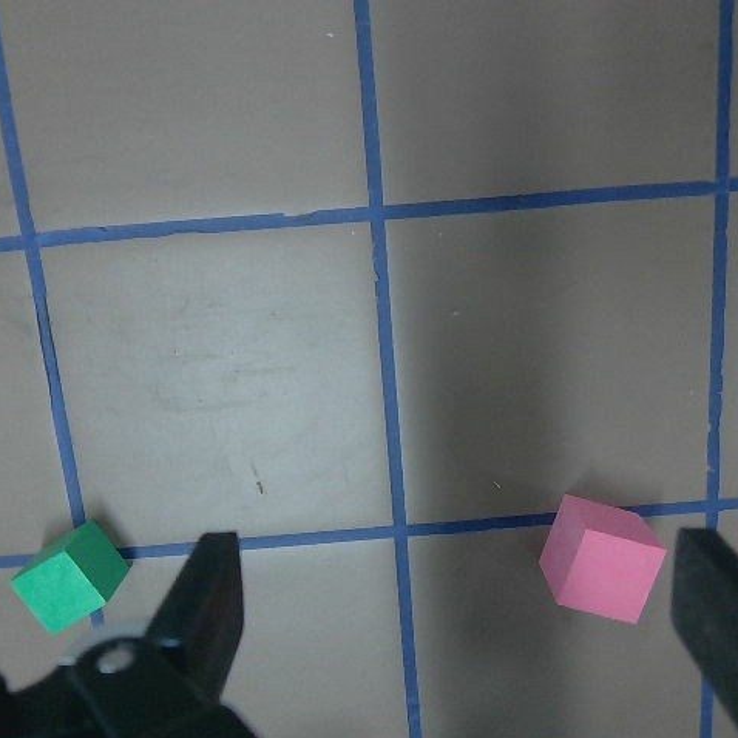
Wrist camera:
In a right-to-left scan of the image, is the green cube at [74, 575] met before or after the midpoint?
After.
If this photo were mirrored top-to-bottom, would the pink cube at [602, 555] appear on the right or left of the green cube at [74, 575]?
Right.
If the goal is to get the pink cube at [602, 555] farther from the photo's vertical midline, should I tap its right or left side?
Left.
